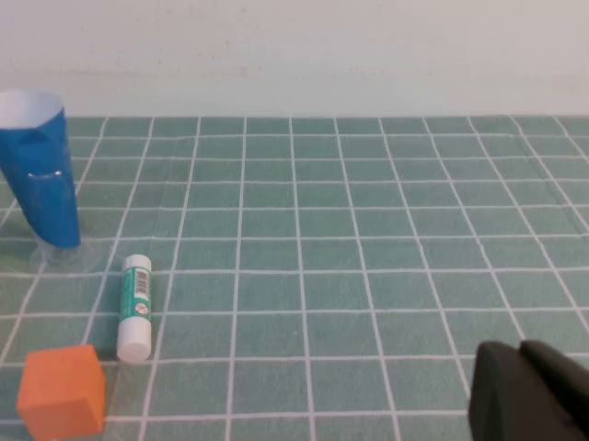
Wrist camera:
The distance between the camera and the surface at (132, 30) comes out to 508 millimetres.
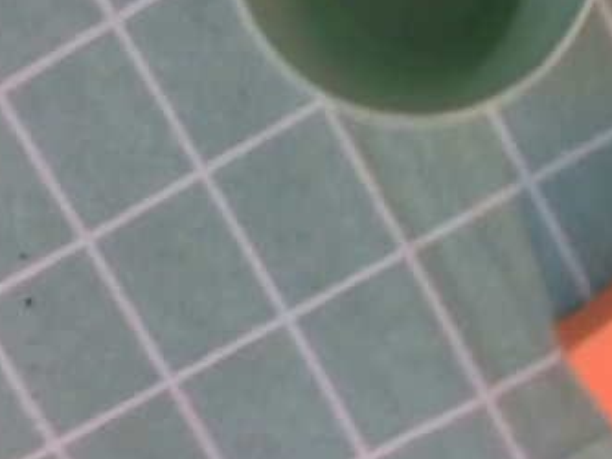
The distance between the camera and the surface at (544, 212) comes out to 308 millimetres.
